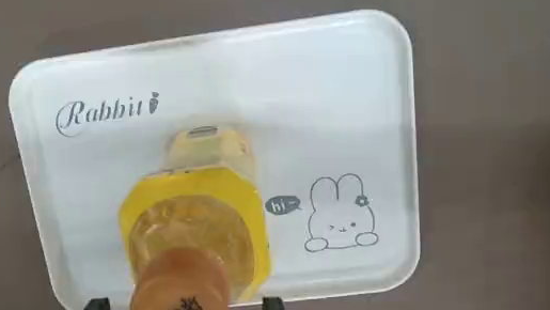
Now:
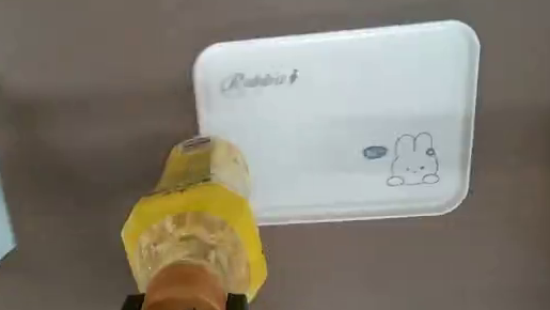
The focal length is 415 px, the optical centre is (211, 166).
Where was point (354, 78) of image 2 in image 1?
[240, 101]
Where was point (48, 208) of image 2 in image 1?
out of view
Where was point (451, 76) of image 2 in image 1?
[378, 91]
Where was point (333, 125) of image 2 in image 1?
hidden
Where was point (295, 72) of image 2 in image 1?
[154, 96]
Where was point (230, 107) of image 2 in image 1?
[71, 150]
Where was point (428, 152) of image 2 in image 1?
[359, 201]
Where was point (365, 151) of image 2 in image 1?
[269, 203]
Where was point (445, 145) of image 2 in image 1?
[382, 189]
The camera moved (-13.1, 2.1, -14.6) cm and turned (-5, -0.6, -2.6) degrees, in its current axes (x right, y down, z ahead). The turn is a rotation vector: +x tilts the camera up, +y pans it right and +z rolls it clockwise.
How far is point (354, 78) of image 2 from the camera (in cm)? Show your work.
Match in image 1: (240, 101)
Lens distortion: small
Without the rotation = (240, 101) rotated by (5, 0.6, 2.6) degrees = (249, 65)
Parallax in x = 249 - 354 = -105 px
Pixels from centre = 249 - 211 = 38 px
Depth = (focal length × move right - pixels from centre × move ahead) / parallax = (415 × (-13.1) - 38 × (-14.6)) / (-105) = (-5436.5 - (-554.8)) / (-105) = -4881.7 / (-105) = 46.5 cm
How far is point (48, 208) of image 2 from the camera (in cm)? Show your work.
Match in image 1: out of view, so can't triangulate
Depth ≈ 53.9 cm
